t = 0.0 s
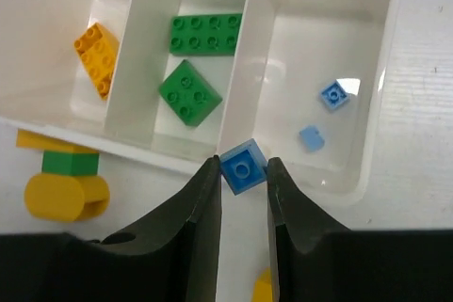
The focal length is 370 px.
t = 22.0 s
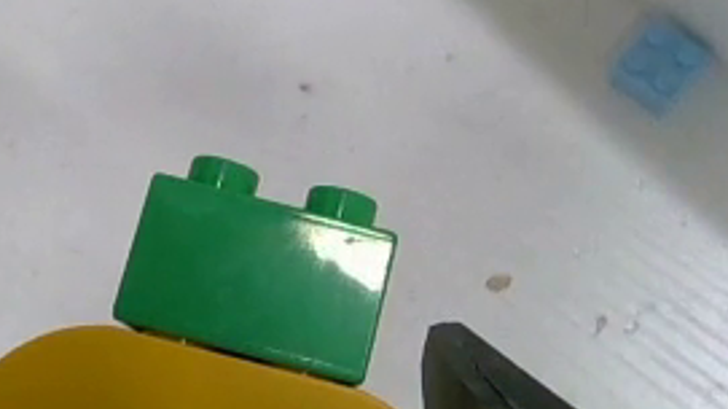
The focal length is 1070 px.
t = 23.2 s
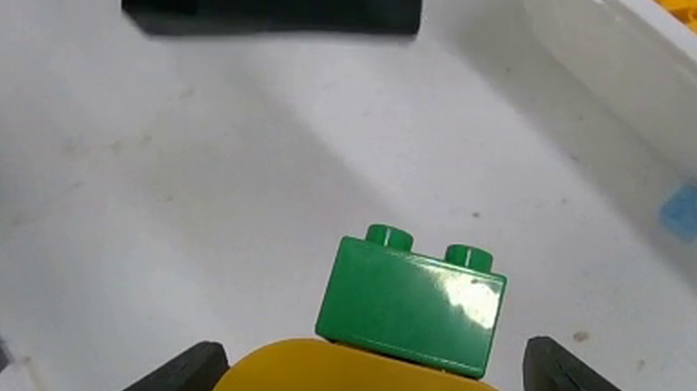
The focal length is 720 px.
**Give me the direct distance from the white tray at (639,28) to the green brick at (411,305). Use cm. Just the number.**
14.1

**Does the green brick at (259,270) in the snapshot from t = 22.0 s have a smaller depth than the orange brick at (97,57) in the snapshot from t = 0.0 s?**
yep

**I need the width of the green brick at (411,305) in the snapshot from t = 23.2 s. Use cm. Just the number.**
1.9

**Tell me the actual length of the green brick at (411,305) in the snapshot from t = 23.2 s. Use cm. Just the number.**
3.1

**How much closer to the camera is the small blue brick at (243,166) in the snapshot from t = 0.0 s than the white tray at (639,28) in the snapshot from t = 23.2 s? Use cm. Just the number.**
7.3

